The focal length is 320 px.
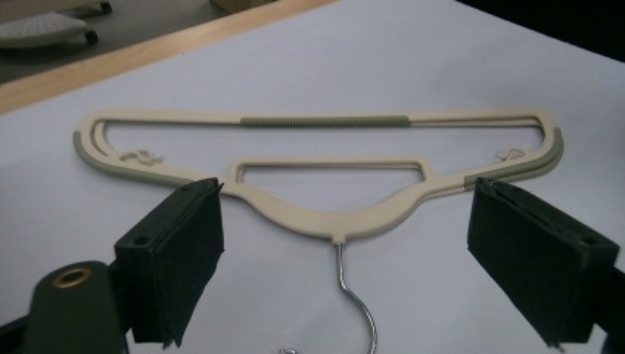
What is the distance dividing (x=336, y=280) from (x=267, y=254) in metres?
0.047

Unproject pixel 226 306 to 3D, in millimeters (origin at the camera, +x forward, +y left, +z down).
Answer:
(186, 50, 75)

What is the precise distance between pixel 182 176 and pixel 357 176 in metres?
0.135

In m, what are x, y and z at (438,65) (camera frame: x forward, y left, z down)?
(0.361, -0.142, -0.126)

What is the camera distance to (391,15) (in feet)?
1.445

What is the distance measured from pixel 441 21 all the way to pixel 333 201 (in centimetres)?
34.3

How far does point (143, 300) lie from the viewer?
0.065m

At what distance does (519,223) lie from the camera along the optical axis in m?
0.076

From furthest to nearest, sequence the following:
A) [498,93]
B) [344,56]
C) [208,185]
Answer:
[344,56] → [498,93] → [208,185]

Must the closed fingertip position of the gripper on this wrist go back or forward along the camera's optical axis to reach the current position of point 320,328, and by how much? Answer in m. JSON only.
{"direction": "forward", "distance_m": 0.066}

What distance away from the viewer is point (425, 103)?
31.6 centimetres

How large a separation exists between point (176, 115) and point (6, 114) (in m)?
0.152

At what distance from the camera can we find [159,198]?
0.765 feet

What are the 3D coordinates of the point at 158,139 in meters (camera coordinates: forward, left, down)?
(0.272, 0.132, -0.032)

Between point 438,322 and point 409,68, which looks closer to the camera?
point 438,322

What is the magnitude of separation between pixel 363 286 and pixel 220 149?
0.517 feet

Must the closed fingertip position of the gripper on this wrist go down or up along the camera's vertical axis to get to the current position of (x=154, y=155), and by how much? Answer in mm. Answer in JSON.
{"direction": "up", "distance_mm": 25}

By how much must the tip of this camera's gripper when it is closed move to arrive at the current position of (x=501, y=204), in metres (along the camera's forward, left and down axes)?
(-0.032, -0.039, 0.000)

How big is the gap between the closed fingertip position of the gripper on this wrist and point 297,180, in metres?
0.136

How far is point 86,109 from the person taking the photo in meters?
0.294

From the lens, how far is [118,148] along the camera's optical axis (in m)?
0.264

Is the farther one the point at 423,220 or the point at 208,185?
the point at 423,220

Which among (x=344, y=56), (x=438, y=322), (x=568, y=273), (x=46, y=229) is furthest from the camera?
(x=344, y=56)

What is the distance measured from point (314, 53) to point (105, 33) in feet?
5.648

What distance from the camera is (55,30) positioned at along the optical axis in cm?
138.9

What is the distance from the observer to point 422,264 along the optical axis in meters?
0.206
